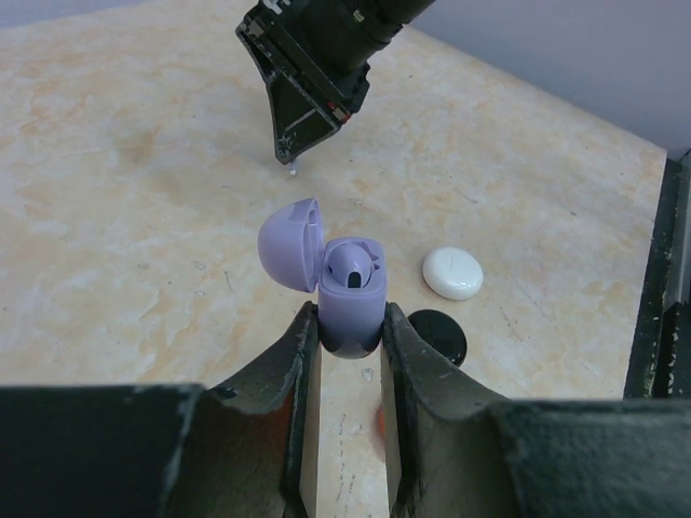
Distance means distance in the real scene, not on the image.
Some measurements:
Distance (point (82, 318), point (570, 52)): 740mm.
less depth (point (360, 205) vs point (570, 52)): Point (360, 205).
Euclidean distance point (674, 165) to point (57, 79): 778mm.
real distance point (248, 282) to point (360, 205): 134mm.
